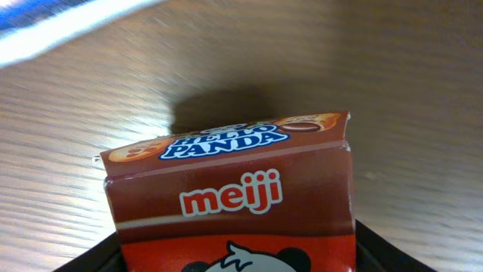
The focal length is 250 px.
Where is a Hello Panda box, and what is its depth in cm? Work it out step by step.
Pixel: (230, 193)
Endpoints: (110, 207), (351, 190)
Apparent size = √((351 - 110)² + (207 - 190)²) = 242 px
Actual size ≈ 6.1 cm
Distance = focal length · actual size / apparent size = 250 · 6.1 / 242 = 6.3 cm
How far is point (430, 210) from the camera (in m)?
0.11
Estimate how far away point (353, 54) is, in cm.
10.3
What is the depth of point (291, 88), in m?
0.11
